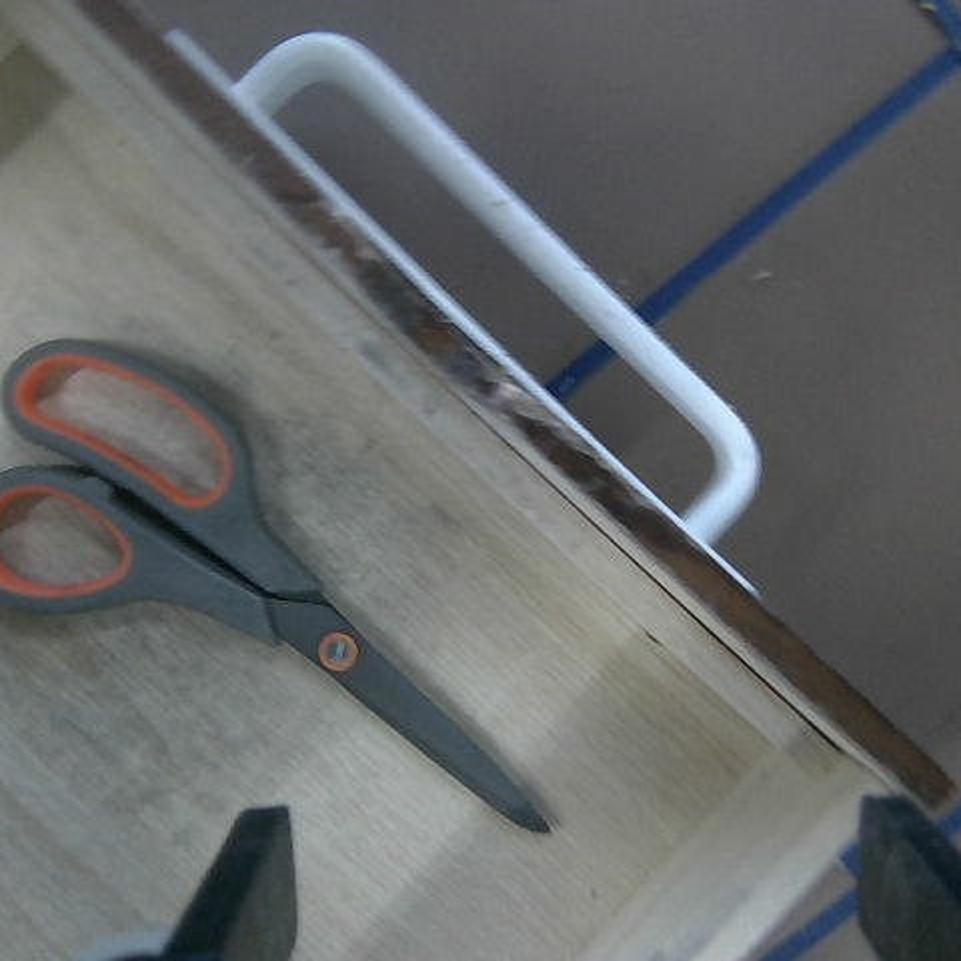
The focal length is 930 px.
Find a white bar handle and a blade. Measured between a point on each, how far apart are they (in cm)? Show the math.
White bar handle: pixel (303, 61), depth ≈ 22.7 cm
Blade: pixel (303, 625), depth ≈ 26.1 cm
Difference in the image plane ≈ 14.3 cm
Depth difference = 26.1 − 22.7 = 3.4 cm
Straight-line distance = √(difference in the image plane² + depth difference²) = √(14.3² + 3.4²) = 14.7 cm
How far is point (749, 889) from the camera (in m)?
0.230
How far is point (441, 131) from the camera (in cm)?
23.0
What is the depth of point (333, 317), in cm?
22.8
